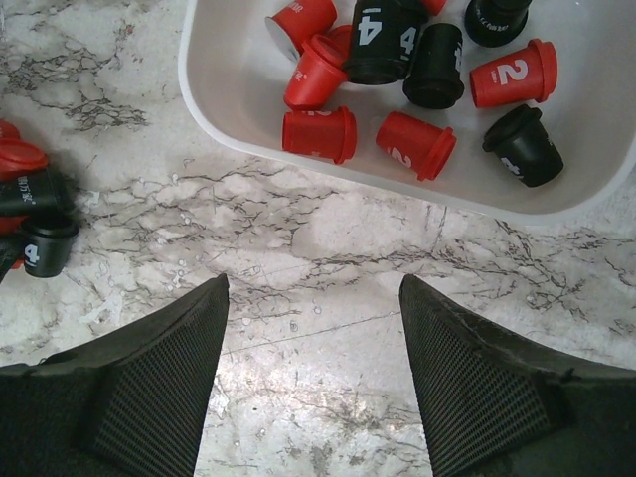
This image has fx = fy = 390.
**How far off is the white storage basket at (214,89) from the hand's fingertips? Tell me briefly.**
It measures 0.159 m.

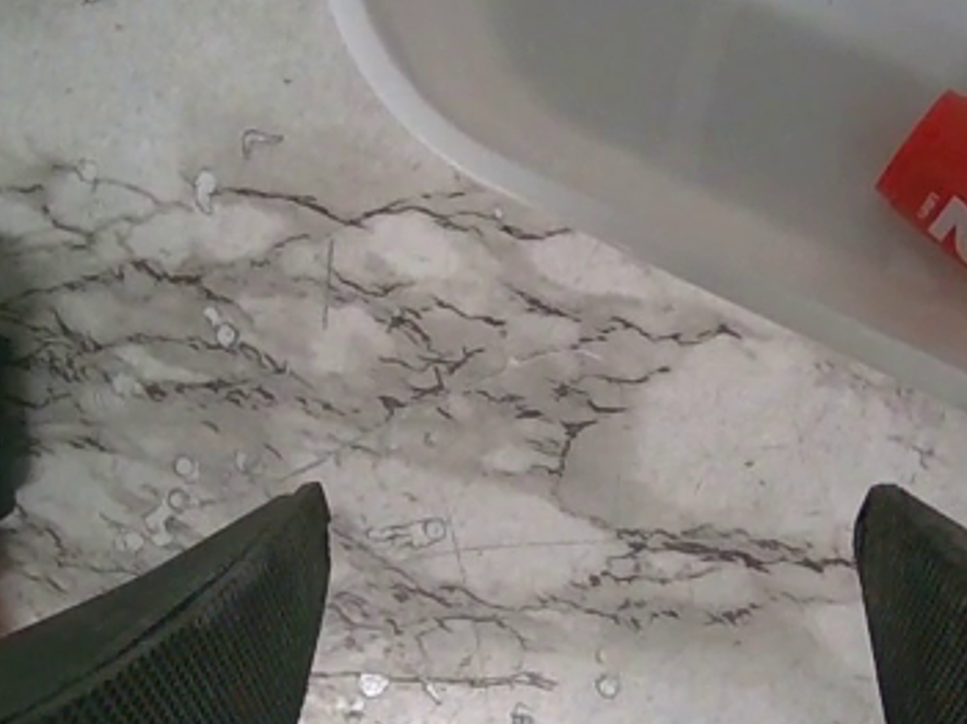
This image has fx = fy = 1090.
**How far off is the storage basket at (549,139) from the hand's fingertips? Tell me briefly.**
It measures 0.111 m.

